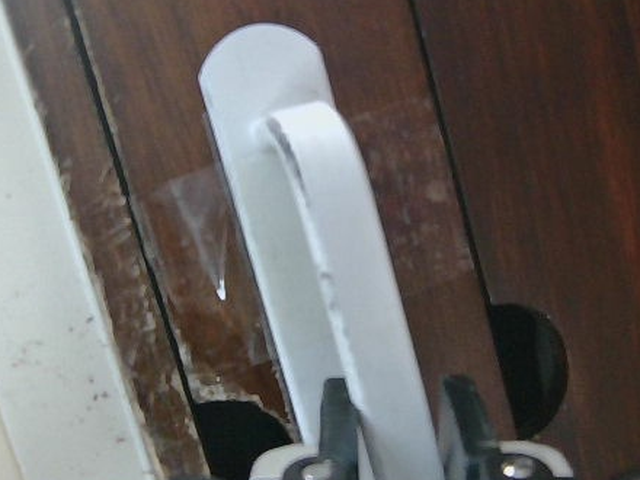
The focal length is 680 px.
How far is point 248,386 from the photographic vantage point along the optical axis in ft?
0.541

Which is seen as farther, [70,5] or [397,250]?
[397,250]

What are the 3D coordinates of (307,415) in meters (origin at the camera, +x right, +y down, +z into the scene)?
(-0.003, 0.042, 0.163)

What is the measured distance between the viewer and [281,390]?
167 mm

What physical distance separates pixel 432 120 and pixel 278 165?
0.144ft

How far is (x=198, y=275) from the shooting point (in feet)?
0.529

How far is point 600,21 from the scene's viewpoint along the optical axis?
0.607 ft

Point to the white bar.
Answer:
(341, 255)

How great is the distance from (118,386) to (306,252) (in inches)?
2.15

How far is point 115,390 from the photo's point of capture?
0.164 metres

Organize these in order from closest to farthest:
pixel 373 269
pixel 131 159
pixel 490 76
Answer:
pixel 373 269 < pixel 131 159 < pixel 490 76

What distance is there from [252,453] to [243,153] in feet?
0.237

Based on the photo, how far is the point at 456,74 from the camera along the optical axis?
0.580 ft

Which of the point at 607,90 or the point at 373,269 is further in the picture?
the point at 607,90

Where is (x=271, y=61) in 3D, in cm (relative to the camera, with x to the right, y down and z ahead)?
(-1.1, -4.2, 16.1)

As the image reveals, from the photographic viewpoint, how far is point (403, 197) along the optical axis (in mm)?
174

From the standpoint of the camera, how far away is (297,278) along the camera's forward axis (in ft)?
0.528

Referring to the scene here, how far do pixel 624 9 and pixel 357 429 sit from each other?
140 mm
